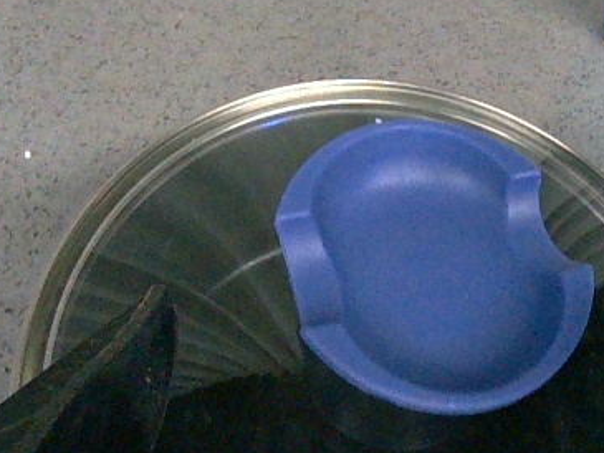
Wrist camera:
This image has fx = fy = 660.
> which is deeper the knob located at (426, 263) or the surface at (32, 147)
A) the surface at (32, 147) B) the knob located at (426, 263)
A
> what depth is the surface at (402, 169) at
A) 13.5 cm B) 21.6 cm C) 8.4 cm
A
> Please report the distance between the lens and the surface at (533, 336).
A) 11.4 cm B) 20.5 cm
A
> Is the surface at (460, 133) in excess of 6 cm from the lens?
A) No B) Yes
B
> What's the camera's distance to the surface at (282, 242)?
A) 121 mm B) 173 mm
A
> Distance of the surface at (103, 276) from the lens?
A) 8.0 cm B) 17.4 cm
B
